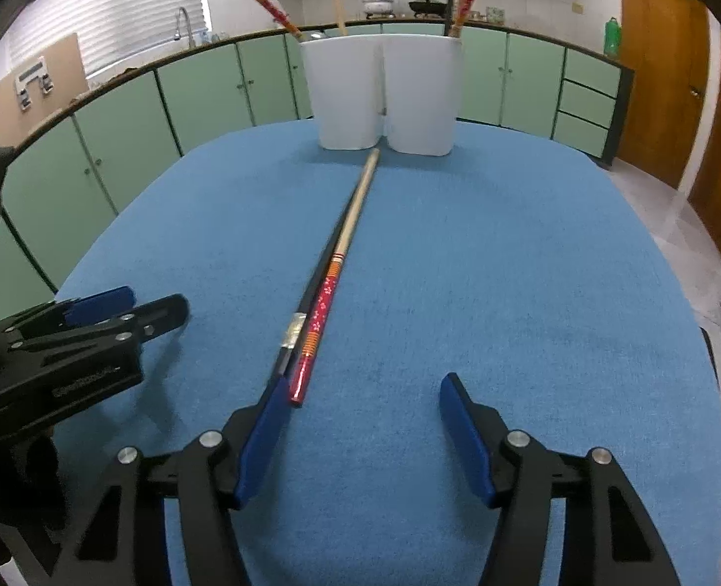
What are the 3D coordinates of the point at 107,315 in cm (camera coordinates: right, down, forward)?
(-17.6, 1.3, 15.6)

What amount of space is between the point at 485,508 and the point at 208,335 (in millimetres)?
161

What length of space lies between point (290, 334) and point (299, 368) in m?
0.020

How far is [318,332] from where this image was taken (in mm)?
147

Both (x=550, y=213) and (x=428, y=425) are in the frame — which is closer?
(x=428, y=425)

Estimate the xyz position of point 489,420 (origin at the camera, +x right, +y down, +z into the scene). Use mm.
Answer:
(40, 40, 83)

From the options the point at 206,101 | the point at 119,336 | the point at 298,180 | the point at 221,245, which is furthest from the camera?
the point at 206,101

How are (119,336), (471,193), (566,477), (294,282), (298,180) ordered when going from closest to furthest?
(566,477) → (119,336) → (294,282) → (471,193) → (298,180)

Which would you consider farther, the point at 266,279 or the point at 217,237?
the point at 217,237

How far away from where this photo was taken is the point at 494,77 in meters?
1.402

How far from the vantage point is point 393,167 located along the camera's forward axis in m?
0.263

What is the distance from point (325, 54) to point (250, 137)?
0.690 feet

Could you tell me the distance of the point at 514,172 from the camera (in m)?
0.254

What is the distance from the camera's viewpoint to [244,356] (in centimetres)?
14.4

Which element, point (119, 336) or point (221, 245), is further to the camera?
point (221, 245)

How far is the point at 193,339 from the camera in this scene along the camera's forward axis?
154 millimetres

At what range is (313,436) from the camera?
0.380 ft

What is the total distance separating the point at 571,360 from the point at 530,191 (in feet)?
0.558

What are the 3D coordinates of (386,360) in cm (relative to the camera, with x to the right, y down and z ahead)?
(1.2, 3.1, 13.8)

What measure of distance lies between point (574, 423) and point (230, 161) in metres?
0.400

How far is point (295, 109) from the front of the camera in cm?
174.1

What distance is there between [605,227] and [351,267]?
223 mm

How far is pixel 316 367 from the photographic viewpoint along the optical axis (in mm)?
138
